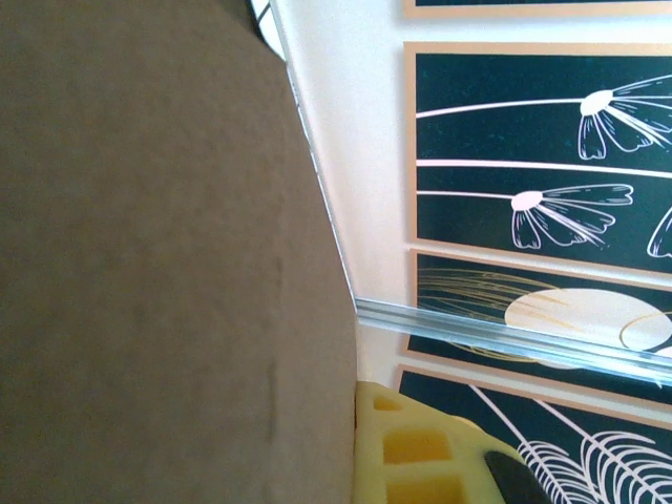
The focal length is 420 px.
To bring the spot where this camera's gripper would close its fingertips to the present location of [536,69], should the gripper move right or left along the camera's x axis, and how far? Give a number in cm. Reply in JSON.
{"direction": "right", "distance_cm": 17.9}

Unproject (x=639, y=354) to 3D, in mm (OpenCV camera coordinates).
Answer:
(550, 180, 739)

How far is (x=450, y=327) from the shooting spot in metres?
0.83

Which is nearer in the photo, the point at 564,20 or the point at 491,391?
the point at 564,20

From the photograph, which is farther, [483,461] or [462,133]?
[462,133]

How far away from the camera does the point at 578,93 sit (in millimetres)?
374

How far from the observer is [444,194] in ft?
1.77

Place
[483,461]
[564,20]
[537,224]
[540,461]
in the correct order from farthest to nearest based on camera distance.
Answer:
[540,461] > [537,224] > [564,20] > [483,461]

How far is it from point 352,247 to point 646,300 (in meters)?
0.45

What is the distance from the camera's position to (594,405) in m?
0.73

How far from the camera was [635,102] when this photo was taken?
0.37m

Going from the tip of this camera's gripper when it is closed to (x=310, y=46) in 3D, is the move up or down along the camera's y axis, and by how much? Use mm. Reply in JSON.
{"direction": "up", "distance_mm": 237}

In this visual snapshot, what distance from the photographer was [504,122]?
421mm

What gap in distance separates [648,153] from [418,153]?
0.747 ft

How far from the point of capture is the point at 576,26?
0.33 m

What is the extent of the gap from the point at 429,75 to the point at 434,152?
0.10 metres

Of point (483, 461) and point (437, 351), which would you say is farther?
point (437, 351)

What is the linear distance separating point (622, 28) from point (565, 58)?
4.1cm

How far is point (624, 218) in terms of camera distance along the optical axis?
48.6 centimetres

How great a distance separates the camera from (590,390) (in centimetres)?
74.8

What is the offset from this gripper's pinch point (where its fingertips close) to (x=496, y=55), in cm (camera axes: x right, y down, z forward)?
(14.2, -21.1, 27.2)

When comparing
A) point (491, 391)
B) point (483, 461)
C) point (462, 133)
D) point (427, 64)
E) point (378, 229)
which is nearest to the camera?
point (483, 461)

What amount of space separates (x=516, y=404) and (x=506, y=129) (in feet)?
1.79

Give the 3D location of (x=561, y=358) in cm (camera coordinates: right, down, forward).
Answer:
(42.8, 19.6, 77.5)

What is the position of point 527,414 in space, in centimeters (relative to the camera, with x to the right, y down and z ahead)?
(35.1, 29.0, 74.8)

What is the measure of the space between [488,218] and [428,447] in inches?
20.74

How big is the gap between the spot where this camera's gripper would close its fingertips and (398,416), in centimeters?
2.2
